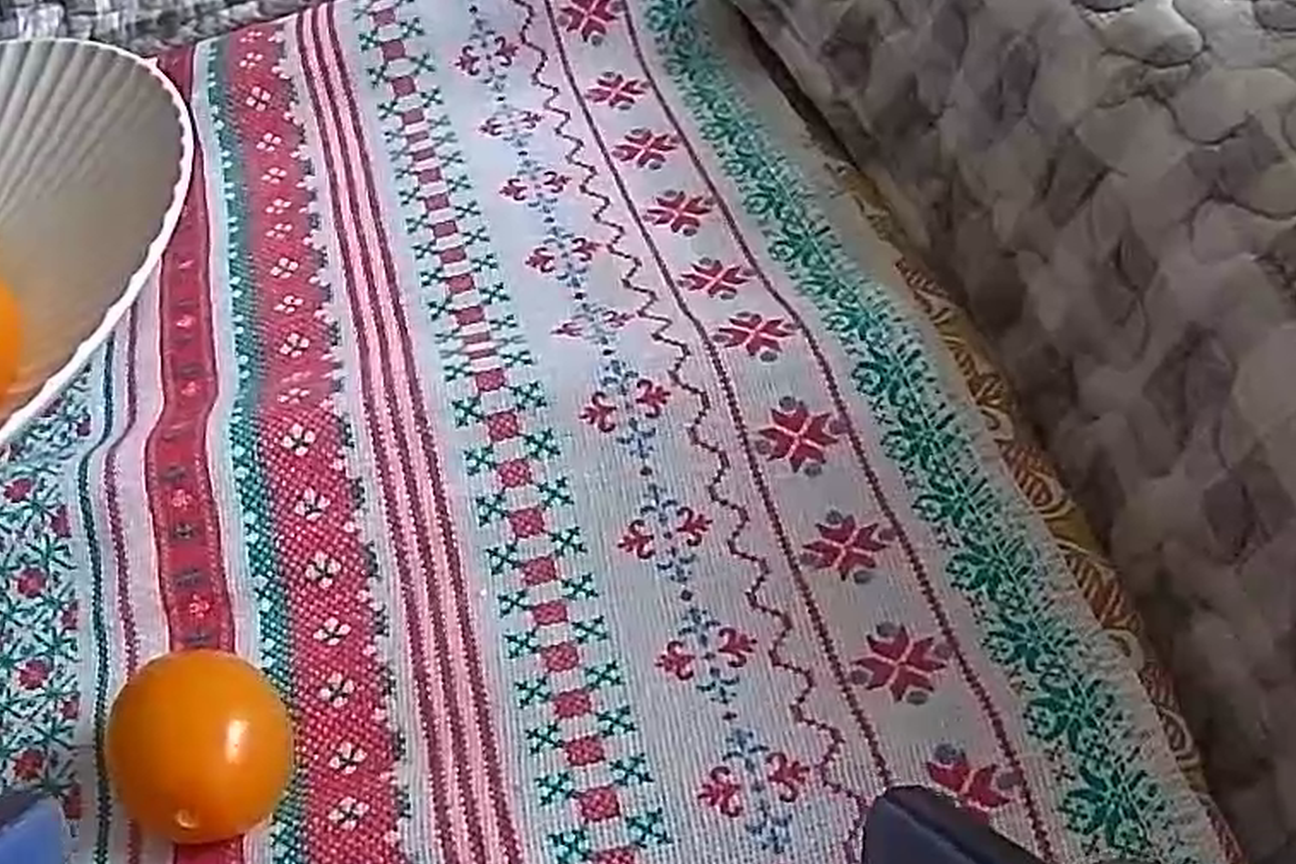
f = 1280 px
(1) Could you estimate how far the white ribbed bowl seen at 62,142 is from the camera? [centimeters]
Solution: Depth: 33.1 centimeters.
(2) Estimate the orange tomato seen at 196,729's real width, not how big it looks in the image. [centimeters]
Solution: Something like 3.3 centimeters.
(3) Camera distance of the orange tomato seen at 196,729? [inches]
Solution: Somewhere near 8.1 inches.
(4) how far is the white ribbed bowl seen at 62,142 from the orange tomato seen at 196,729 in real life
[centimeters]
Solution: Close to 19.7 centimeters.
